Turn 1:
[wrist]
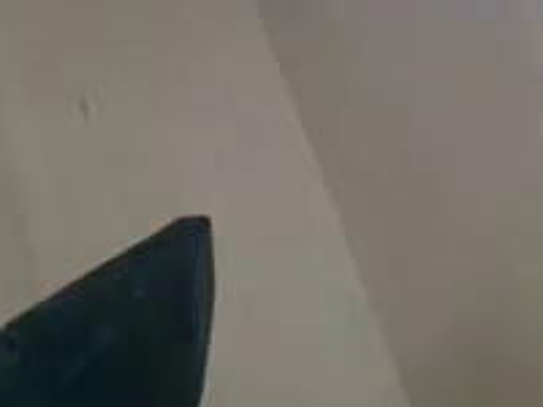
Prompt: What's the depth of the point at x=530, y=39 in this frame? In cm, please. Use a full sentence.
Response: The range from the camera to the point at x=530, y=39 is 16.2 cm.

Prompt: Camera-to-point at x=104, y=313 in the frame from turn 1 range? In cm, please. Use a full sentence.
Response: The camera sees the point at x=104, y=313 in the frame from turn 1 at a depth of 8.2 cm.

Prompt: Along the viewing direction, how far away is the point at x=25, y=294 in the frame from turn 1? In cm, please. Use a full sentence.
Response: The camera is separated from the point at x=25, y=294 in the frame from turn 1 by 13.5 cm.

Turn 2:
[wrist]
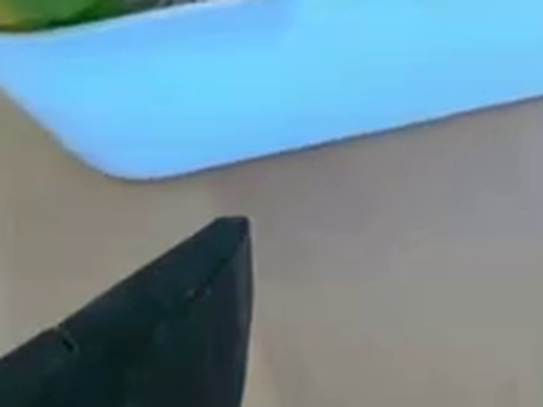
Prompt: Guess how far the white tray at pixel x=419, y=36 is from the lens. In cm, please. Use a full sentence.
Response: The white tray at pixel x=419, y=36 sits 15.7 cm from the camera.

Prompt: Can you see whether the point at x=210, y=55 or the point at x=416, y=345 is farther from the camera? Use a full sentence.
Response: Between the point at x=210, y=55 and the point at x=416, y=345, the greater distance from the camera belongs to the point at x=416, y=345.

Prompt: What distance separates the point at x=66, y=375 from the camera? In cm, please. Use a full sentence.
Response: Looking through the camera, the point at x=66, y=375 is about 7.0 cm away.

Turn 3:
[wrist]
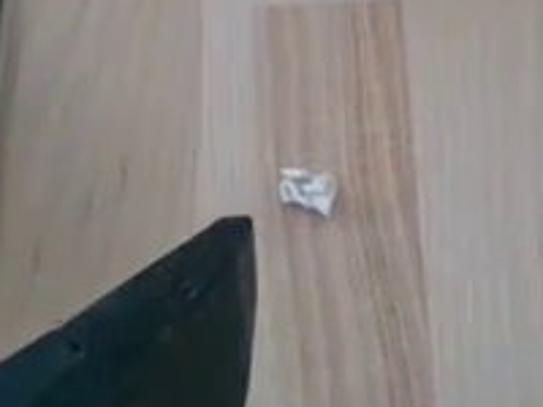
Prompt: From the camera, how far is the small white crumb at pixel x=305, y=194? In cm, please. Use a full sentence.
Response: As far as I can tell, the small white crumb at pixel x=305, y=194 is 18.7 cm from the camera.

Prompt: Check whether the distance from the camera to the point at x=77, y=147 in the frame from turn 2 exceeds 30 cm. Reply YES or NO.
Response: NO.

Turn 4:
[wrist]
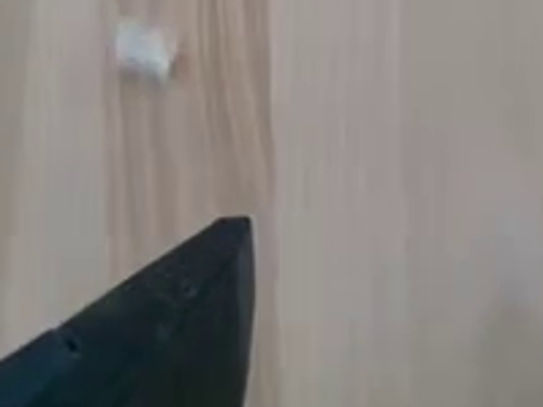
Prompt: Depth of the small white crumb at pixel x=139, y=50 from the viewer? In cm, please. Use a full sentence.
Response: Along the camera's viewing axis, the small white crumb at pixel x=139, y=50 is 17.0 cm out.

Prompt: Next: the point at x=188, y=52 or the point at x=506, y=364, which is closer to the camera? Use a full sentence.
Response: Comparing how far the point at x=188, y=52 and the point at x=506, y=364 are from the camera, the nearer is the point at x=506, y=364.

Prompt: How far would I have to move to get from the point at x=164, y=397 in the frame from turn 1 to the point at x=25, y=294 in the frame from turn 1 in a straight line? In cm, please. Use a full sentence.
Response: As the crow flies, the point at x=164, y=397 in the frame from turn 1 to the point at x=25, y=294 in the frame from turn 1 is 5.1 cm.

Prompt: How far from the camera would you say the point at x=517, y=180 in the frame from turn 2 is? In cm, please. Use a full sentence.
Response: The point at x=517, y=180 in the frame from turn 2 sits 20.5 cm from the camera.

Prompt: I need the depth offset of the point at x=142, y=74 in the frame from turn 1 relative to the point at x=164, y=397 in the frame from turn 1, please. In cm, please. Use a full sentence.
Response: Subtracting the depth of the point at x=164, y=397 in the frame from turn 1 from that of the point at x=142, y=74 in the frame from turn 1 gives 5.7 cm.

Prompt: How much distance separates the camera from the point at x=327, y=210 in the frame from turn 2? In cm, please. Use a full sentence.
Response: The range from the camera to the point at x=327, y=210 in the frame from turn 2 is 20.5 cm.

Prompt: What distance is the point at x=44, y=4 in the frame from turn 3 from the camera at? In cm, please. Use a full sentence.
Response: Relative to the camera, the point at x=44, y=4 in the frame from turn 3 sits at a depth of 21.7 cm.

